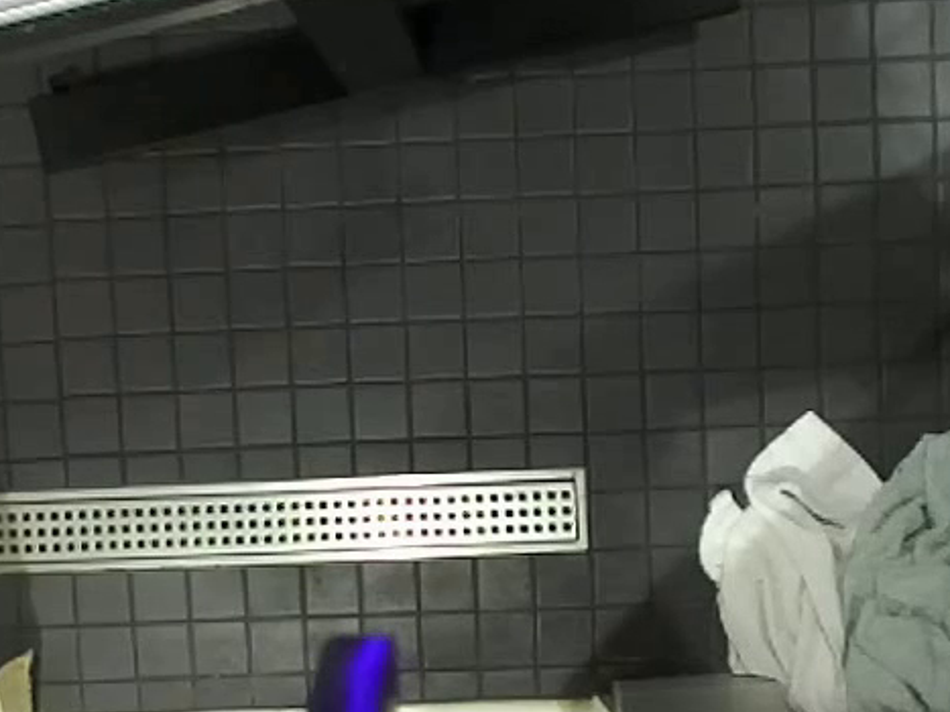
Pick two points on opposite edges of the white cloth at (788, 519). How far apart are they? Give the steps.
True span ~ 23.3 cm
Endpoints: (767, 676), (803, 416)
Span in the image = sqrt((803 - 767)**2 + (676 - 416)**2) = 262 px
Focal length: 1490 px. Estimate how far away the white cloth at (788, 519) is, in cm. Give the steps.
Depth = focal length * true span / span in the image = 1490 * 23.3 / 262 = 132.5 cm
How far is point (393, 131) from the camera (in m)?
1.324
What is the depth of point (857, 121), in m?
1.305
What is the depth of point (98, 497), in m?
1.367
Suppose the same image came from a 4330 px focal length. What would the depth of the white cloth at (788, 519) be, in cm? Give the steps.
Depth = focal length * true span / span in the image = 4330 * 23.3 / 262 = 385.1 cm
